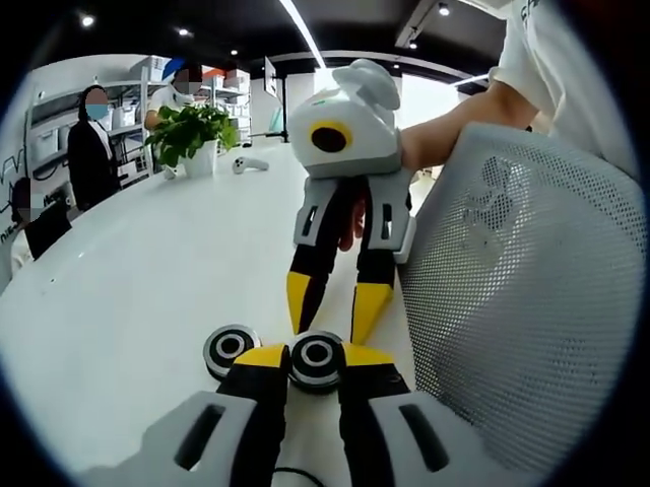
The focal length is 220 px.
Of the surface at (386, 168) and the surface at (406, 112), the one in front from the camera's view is the surface at (386, 168).
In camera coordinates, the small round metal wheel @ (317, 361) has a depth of 12.0 cm.
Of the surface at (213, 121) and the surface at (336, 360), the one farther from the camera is the surface at (213, 121).
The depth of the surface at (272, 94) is 169.7 cm.
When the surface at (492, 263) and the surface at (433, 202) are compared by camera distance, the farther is the surface at (433, 202).
